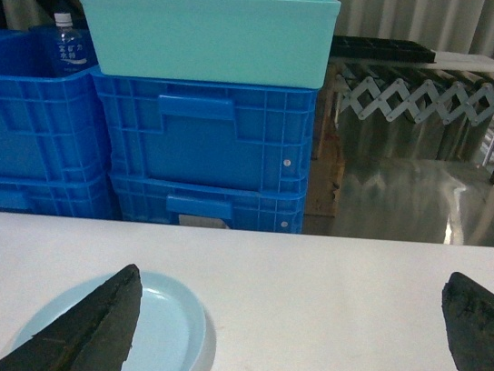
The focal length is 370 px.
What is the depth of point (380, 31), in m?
1.918
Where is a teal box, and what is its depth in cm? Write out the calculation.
Pixel: (202, 35)
Endpoints: (90, 28), (330, 43)
Size in pixels = √((330 - 90)² + (43 - 28)²) = 240 px
True size ≈ 30.0 cm
Depth = focal length · true size / size in pixels = 370 · 30.0 / 240 = 46.2 cm
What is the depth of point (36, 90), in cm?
47.7
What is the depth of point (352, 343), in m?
0.390
